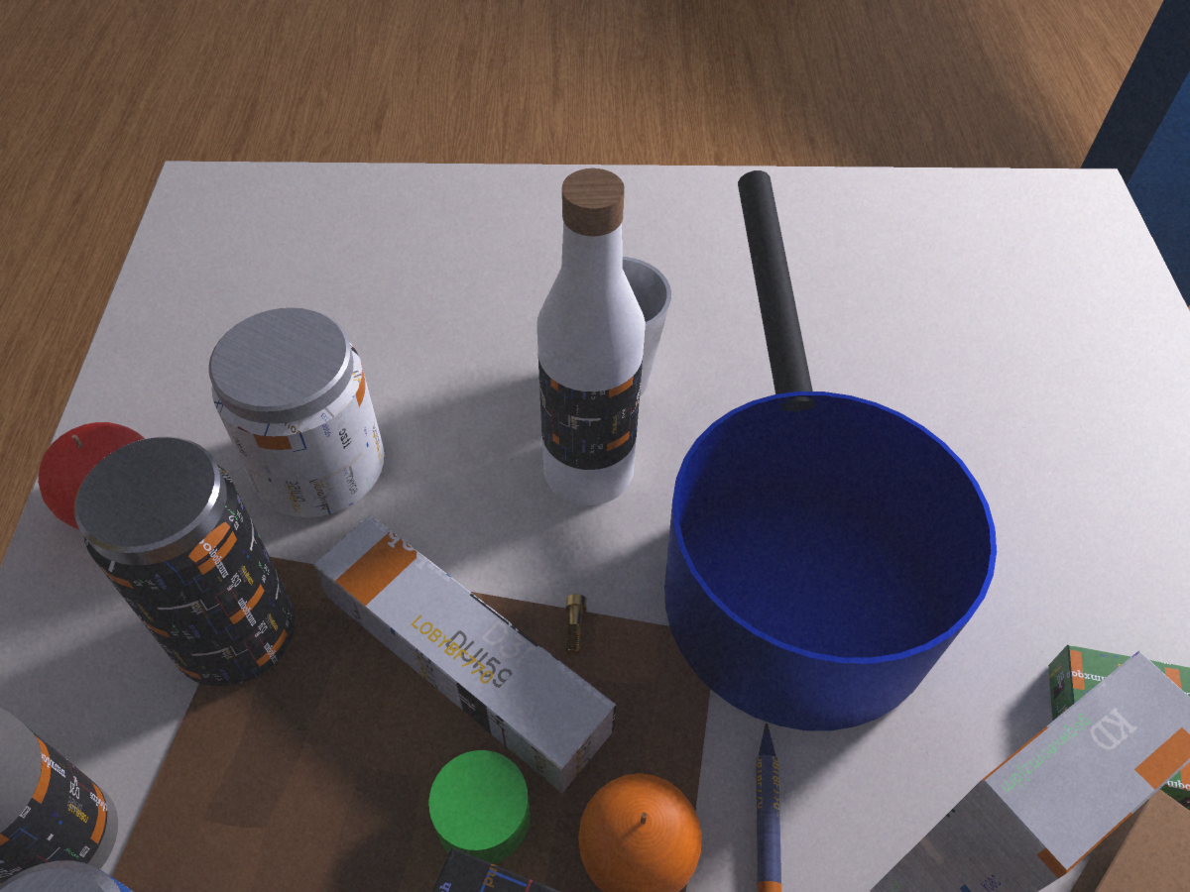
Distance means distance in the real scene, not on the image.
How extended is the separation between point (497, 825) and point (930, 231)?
0.578m

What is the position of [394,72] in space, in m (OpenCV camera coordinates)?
(-0.452, -0.840, 2.221)

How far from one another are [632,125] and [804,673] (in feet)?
5.955

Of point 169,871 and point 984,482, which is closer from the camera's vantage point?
point 169,871

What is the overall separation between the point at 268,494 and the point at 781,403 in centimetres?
31.8

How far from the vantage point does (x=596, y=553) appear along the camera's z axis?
61.8 centimetres

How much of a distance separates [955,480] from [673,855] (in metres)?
0.255

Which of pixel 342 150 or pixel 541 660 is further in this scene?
pixel 342 150

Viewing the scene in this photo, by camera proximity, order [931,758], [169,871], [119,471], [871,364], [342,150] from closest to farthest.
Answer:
[119,471] < [169,871] < [931,758] < [871,364] < [342,150]

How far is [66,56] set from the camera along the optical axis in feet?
7.349

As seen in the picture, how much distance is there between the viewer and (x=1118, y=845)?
0.479 m

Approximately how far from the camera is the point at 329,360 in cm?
56.4

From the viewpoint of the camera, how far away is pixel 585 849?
18.62 inches

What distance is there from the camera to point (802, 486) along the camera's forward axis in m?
0.641

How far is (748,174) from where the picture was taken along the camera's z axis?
0.646 m

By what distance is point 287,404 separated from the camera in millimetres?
544

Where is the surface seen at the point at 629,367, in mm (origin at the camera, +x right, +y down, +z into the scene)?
(19, -43, 544)
